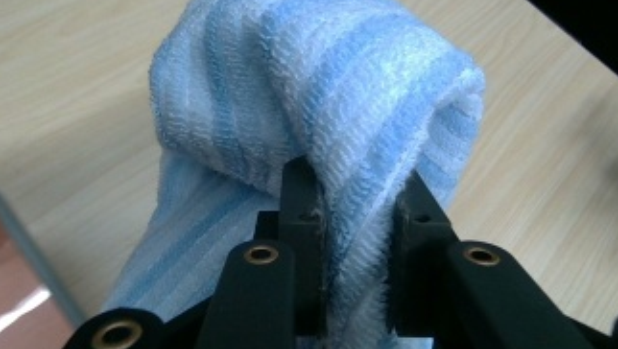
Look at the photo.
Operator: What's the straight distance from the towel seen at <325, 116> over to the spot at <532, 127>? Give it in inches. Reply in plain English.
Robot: As the crow flies, the towel seen at <325, 116> to the spot at <532, 127> is 14.6 in.
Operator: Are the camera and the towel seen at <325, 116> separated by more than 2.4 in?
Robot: Yes.
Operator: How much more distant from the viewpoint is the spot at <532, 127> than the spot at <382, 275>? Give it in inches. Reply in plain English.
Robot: How much farther the spot at <532, 127> is than the spot at <382, 275> from the camera: 12.1 in.
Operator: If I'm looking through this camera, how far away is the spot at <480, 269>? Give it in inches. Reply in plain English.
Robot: From where the picture was taken, the spot at <480, 269> is about 2.7 in away.
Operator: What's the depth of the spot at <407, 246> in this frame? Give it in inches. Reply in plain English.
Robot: The camera is separated from the spot at <407, 246> by 3.0 in.
